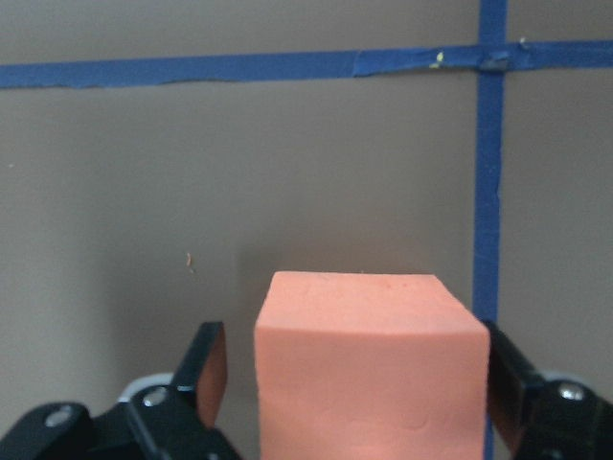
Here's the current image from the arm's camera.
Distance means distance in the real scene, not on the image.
How far do you reckon the spot at 301,443 is from the spot at 553,287? Tell me briefly.
Roughly 116 mm in a straight line.
Tell me by how much the spot at 267,126 is farther from the camera than the spot at 301,443. Tell me briefly.
48 mm farther.
Estimate how far from the lens the spot at 139,212 is. Tell me briefly.
Around 174 mm.
What's the camera's distance to the spot at 533,445? Tell me briefly.
81 mm.
The spot at 553,287 — depth? Tell me briefly.
Roughly 175 mm from the viewpoint.
